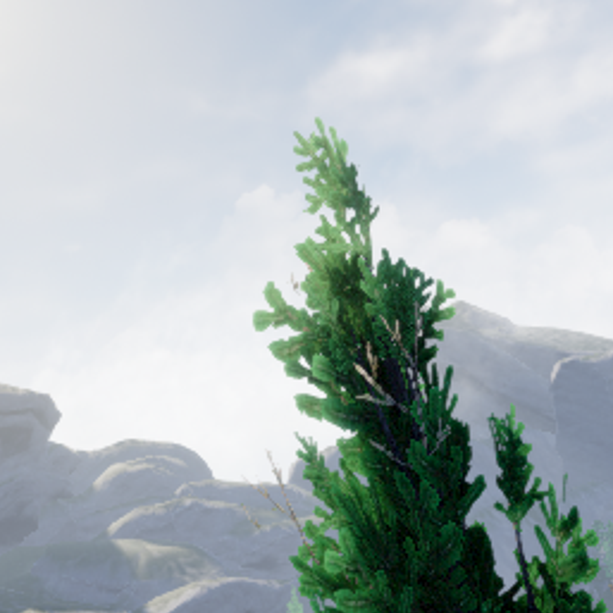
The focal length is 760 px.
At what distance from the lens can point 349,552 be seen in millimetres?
2369

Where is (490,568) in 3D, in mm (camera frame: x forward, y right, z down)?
(2530, 611, 855)

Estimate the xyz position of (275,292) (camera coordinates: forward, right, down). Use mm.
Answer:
(3105, -112, -57)

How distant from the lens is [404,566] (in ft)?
8.60

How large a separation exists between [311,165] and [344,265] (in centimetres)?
47

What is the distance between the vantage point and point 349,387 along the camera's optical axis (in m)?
2.71

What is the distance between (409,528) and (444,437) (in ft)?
1.07

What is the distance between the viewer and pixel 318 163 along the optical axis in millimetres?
3186

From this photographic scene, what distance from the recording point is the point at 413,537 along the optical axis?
106 inches

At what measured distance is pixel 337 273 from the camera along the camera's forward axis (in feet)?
9.97

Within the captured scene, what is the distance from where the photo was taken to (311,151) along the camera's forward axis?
10.6ft

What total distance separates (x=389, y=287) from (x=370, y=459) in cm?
60

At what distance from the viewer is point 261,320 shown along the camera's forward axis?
3126mm

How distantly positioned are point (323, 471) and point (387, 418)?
29cm

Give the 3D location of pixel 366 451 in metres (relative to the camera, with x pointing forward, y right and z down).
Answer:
(2.66, 0.22, 0.50)

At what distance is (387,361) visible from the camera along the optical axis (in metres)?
2.88
